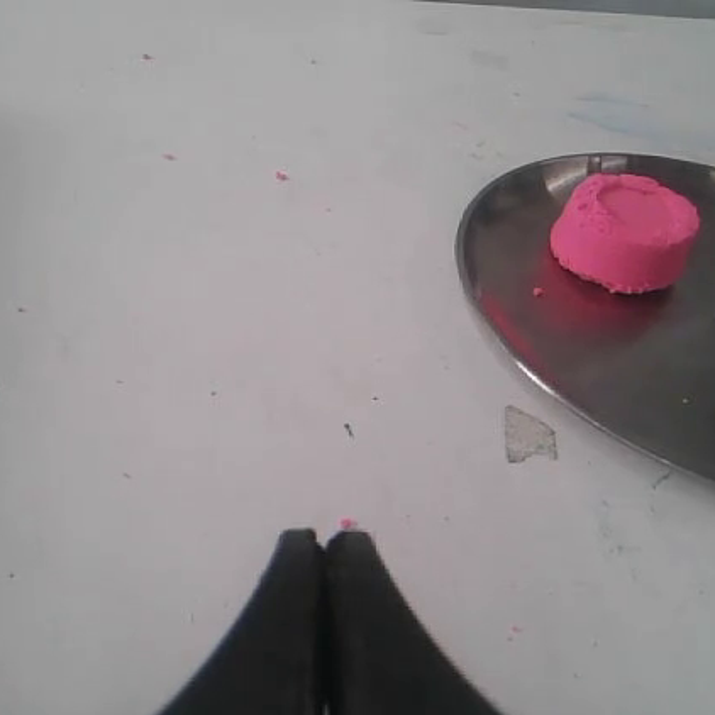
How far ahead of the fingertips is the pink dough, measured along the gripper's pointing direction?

Around 29.4 cm

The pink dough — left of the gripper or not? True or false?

False

